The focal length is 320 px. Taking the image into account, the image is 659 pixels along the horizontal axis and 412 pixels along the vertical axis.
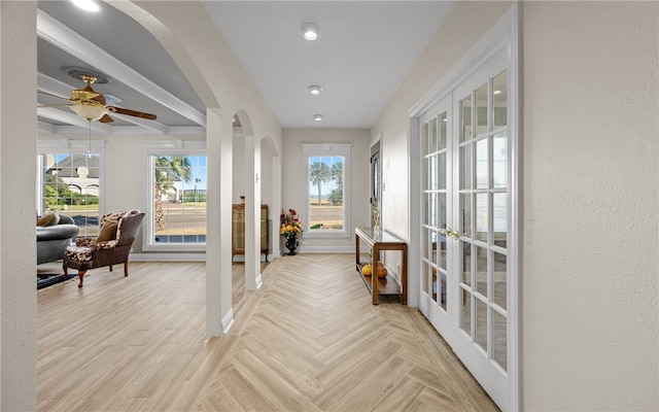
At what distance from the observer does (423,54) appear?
3.03 metres

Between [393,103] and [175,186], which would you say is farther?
[175,186]

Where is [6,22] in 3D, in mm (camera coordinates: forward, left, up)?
(980, 984, 560)

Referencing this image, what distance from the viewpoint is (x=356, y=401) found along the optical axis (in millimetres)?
1897

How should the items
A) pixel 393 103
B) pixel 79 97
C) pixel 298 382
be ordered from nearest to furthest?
1. pixel 298 382
2. pixel 79 97
3. pixel 393 103

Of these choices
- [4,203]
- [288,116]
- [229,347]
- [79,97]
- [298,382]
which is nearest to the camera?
[4,203]

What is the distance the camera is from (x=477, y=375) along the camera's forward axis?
2072 mm

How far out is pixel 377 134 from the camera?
18.6ft

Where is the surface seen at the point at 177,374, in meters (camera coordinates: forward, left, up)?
(2.20, 1.04, -1.15)

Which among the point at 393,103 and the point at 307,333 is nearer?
the point at 307,333

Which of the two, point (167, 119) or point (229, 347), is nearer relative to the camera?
point (229, 347)

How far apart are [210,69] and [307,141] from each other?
4303 mm

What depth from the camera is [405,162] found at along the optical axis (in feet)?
12.1

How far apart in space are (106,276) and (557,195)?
5.91 metres

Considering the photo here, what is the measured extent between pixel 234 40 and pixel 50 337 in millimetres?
3063

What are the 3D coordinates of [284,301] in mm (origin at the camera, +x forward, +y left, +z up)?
(3717, 518, -1101)

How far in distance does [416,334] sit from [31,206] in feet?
8.90

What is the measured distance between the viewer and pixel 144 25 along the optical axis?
1891mm

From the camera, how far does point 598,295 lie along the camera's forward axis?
112cm

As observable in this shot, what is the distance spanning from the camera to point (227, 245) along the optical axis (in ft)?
9.68

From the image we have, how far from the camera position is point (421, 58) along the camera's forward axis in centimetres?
310

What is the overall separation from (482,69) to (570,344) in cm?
159

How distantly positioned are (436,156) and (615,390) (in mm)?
2159
